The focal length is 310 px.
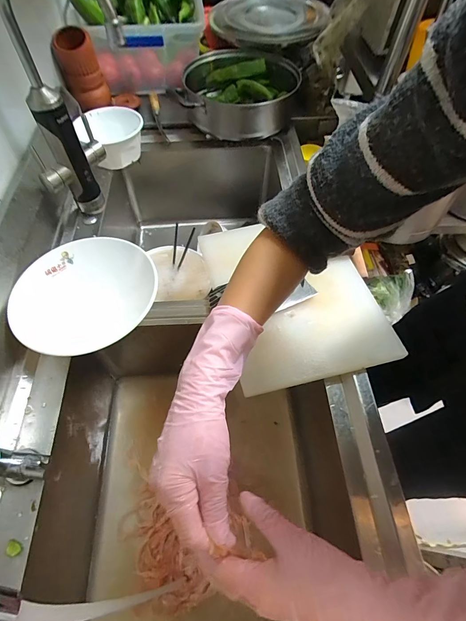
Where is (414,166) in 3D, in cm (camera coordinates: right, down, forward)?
(13.3, -10.3, 24.4)

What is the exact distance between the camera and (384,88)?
0.758m

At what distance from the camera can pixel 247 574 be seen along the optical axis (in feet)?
0.726

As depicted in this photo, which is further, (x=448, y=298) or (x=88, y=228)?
(x=88, y=228)

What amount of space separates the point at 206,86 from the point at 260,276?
0.899 meters

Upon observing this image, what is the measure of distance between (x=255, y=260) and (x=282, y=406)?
457 mm

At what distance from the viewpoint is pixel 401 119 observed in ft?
0.775

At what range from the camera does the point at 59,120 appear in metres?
0.568

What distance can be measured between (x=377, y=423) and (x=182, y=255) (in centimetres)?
63.7

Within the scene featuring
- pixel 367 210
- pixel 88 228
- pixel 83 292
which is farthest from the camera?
pixel 88 228

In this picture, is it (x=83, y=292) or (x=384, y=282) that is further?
(x=384, y=282)

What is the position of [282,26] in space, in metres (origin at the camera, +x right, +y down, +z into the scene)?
(0.150, -0.857, 1.038)

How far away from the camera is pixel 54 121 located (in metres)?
0.568

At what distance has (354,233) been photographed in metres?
0.298

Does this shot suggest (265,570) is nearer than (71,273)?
Yes

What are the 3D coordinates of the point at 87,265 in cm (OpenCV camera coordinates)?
(-25.7, -7.5, 54.9)

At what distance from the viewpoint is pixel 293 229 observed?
1.020 ft

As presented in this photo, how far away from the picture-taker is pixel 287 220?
1.021 feet

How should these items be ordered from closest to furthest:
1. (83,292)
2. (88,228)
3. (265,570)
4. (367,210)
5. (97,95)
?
(265,570), (367,210), (83,292), (88,228), (97,95)

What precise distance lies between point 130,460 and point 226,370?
482 mm

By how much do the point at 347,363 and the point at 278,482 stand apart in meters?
0.298

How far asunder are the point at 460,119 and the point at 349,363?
34.9 centimetres

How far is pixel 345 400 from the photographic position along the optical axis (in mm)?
466
